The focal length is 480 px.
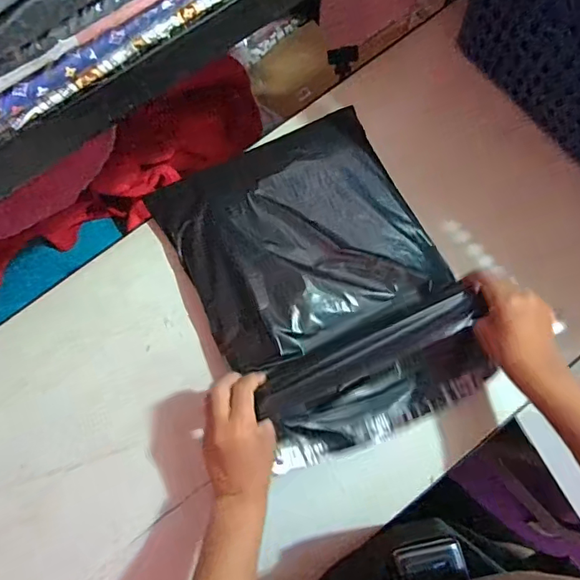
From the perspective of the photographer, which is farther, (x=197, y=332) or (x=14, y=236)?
(x=14, y=236)

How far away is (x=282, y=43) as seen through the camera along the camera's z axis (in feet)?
3.612

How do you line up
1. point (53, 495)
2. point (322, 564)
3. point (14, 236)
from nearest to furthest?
point (322, 564), point (53, 495), point (14, 236)

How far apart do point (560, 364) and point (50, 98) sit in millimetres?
502

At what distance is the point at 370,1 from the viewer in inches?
44.84

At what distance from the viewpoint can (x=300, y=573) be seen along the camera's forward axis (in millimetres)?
482

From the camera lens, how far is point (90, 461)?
0.551 metres

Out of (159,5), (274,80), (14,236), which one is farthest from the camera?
(274,80)

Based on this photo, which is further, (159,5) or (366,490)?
(366,490)

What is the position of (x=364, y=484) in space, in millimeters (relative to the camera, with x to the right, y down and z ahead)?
(85, 221, 551)

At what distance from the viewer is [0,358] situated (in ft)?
1.852

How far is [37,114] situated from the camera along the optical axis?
1.304 ft

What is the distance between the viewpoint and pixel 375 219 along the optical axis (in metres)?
0.562

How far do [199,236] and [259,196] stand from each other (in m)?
0.083

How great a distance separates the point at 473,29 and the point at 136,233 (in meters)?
0.477

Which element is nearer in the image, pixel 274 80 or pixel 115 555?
pixel 115 555

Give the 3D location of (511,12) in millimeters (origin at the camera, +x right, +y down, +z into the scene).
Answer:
(233, -292, 509)

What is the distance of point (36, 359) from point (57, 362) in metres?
0.024

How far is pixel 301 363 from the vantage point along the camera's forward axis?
513 millimetres

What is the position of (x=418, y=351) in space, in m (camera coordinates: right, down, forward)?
(0.142, 0.068, 0.532)

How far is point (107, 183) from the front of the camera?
2.691ft

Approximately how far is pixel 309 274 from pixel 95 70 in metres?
0.278

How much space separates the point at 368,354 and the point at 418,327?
6.2 cm
